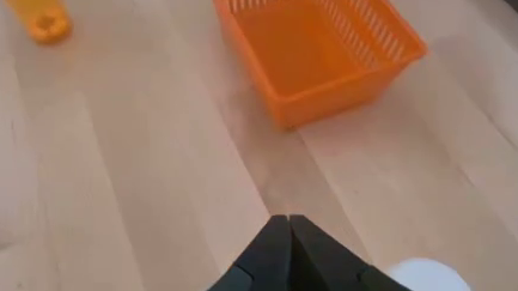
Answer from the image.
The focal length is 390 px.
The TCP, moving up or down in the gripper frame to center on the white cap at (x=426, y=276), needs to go 2.2 inches down.
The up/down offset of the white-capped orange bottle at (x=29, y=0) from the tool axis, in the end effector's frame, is 2.9 inches up.
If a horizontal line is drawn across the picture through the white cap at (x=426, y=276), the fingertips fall above it.
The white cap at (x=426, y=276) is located 4.4 inches from the end effector's fingertips.
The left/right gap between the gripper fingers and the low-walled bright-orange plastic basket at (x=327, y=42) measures 2.3 inches right.
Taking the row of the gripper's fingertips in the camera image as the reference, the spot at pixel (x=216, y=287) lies below it.
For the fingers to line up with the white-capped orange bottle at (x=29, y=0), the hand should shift 7.1 inches left.
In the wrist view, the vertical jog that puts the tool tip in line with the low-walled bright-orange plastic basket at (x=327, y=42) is 1.7 inches up.
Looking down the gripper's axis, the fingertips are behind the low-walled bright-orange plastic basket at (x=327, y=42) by 10.0 inches.
